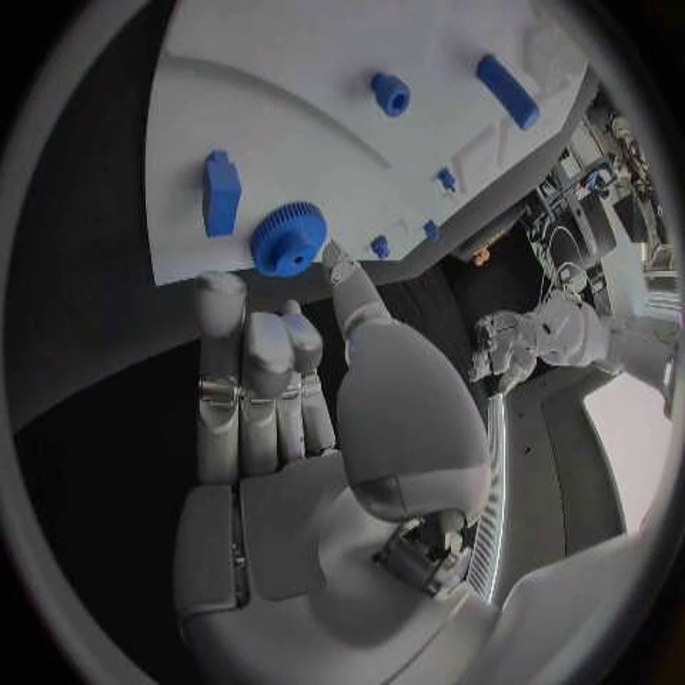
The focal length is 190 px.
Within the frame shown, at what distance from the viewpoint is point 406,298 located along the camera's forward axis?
4.200 ft

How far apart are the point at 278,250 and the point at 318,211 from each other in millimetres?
37

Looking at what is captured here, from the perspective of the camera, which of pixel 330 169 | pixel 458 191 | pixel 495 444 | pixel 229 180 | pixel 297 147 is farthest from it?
pixel 495 444

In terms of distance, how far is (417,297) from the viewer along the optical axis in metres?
1.45

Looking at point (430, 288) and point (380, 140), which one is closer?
point (380, 140)

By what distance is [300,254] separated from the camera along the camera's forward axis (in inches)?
5.13

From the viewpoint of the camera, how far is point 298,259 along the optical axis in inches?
5.43

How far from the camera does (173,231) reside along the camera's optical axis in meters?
0.08

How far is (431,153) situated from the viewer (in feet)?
0.39

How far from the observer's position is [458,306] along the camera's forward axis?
2523mm

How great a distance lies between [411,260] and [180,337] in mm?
486

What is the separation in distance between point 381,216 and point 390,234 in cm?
5.6

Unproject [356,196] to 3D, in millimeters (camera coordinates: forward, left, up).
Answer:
(136, -15, 93)

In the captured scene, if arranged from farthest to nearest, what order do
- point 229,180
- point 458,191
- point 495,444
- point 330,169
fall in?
1. point 495,444
2. point 458,191
3. point 330,169
4. point 229,180

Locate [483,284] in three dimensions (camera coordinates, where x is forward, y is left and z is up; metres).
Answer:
(2.203, -2.049, 0.646)

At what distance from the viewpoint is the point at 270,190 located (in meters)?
0.09

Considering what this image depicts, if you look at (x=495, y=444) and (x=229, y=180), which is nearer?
(x=229, y=180)

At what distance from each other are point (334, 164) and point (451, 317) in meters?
2.35

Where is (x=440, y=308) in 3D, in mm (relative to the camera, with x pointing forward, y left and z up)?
(1799, -1057, 273)

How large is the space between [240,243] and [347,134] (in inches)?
3.46

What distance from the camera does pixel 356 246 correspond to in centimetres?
21.7

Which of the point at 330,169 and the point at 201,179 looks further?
the point at 330,169

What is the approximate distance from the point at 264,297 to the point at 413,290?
4.651ft
